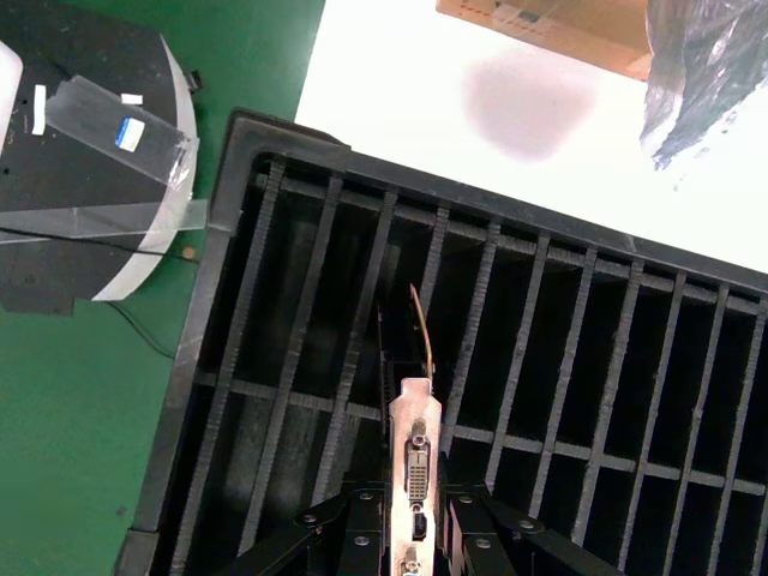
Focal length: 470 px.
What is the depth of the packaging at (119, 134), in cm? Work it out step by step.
Actual size ≈ 9.8 cm
Edges: (109, 155), (135, 106)
Apparent size = sqrt((135 - 109)^2 + (155 - 106)^2) = 55 px
Distance = focal length * actual size / apparent size = 470 * 9.8 / 55 = 83.7 cm
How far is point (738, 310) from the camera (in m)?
0.371
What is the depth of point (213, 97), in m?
1.065
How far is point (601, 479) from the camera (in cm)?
37.8
